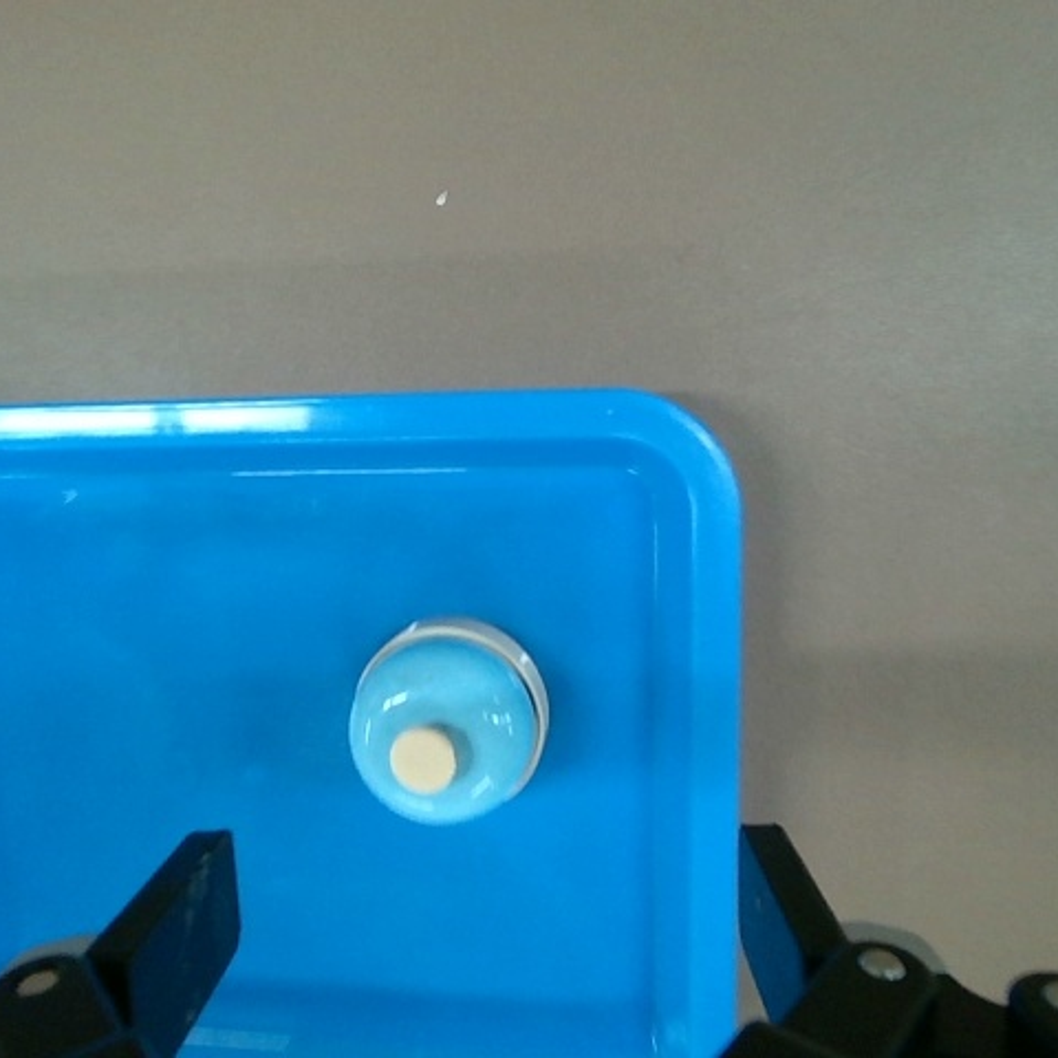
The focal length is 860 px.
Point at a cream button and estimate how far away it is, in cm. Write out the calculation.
Pixel: (422, 750)
Endpoints: (424, 726), (424, 794)
Apparent size = 794 - 726 = 68 px
Physical size: about 2.1 cm
Distance from the camera = focal length * physical size / apparent size = 860 * 2.1 / 68 = 26.6 cm
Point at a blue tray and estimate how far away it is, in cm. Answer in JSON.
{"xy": [113, 611], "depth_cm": 29.9}
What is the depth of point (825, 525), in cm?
26.7
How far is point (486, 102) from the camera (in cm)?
26.0
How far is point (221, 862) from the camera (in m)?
0.14
